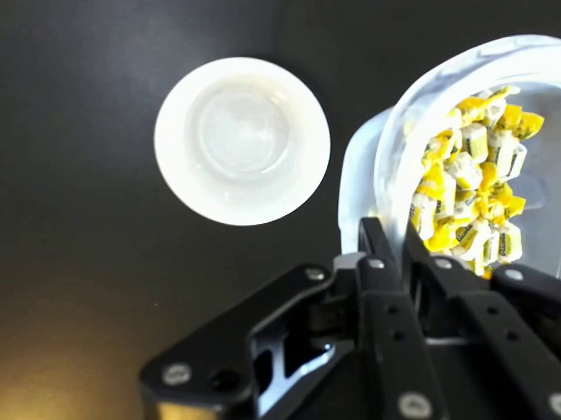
> Compared with the surface at (x=68, y=129), is the surface at (x=260, y=72) farther from the camera? Reply YES or NO.
NO
> Based on this photo, what's the distance between the white bowl at (x=241, y=140) and the surface at (x=100, y=115)? Roughly is fine.
approx. 15 cm
> The white bowl at (x=241, y=140) nearer to the lens than the surface at (x=180, y=384)? Reply YES or NO.
NO
> How much farther away does the surface at (x=501, y=32) sit than the surface at (x=540, y=327)? Roughly is fine.
approx. 34 cm
> Work out how far the surface at (x=54, y=203) is from the surface at (x=501, y=32). Roughly is fine.
approx. 53 cm
> Range to the surface at (x=54, y=203)? Roughly is fine.
approx. 51 cm
> So is the surface at (x=100, y=115) further from the camera than 85 cm, would you say? Reply YES or NO.
NO
